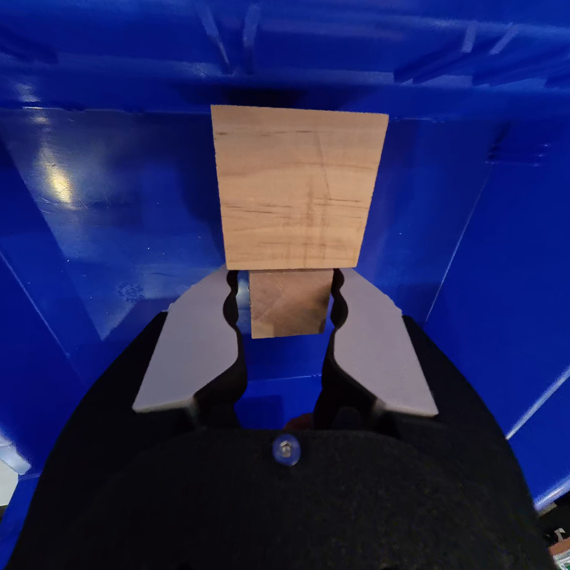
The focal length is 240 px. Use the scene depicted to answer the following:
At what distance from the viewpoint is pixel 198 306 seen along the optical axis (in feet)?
0.30

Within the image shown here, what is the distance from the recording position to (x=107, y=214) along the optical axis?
0.12 m

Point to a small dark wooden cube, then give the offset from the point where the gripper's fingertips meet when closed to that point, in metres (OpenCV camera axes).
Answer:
(290, 303), offset (0.002, 0.019, -0.028)

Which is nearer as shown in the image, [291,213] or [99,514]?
[99,514]

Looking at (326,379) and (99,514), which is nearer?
(99,514)

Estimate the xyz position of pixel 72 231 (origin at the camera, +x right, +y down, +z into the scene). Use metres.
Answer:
(-0.110, -0.028, 0.124)

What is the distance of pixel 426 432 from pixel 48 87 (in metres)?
0.14

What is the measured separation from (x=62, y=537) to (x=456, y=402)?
86mm

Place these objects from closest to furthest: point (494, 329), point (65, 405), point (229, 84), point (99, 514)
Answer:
point (99, 514), point (229, 84), point (494, 329), point (65, 405)

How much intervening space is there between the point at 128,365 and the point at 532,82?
141mm

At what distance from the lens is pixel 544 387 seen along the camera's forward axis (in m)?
0.12

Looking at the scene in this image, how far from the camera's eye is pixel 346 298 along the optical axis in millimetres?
99

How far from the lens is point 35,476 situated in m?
0.15

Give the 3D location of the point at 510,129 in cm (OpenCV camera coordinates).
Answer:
(11.1, -7.6, 11.8)

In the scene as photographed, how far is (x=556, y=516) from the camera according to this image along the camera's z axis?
4.013 feet

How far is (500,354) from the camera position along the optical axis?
0.13 m

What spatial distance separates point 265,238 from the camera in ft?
0.28

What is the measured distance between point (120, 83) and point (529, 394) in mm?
213

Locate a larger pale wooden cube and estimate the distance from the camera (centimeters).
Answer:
(296,188), 7.7 centimeters

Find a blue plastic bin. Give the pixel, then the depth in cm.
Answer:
(92, 215), 12.1 cm
